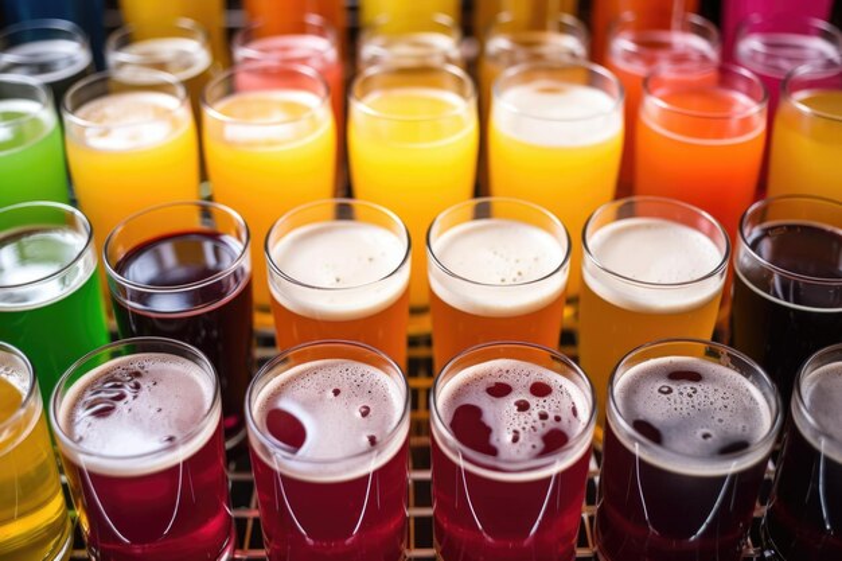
> i wonder if the dark red beverage glass @ <190, 289> is wider than 2 in
yes
> i wonder if the beer glass @ <413, 150> is wider than 1.4 in
yes
> The beer glass @ <413, 150>: how long, in inches? Just the number.
5.4
> Give the true size of the glass rim @ <685, 456> along its longest axis. Give it in inches. Just the number.
2.8
> Depth of the glass rim @ <685, 456> from the viewer, in inches? Just the number.
24.5
> How far does the beer glass @ <413, 150> lie from the point of view of this shot, in inches? Just the number.
31.8
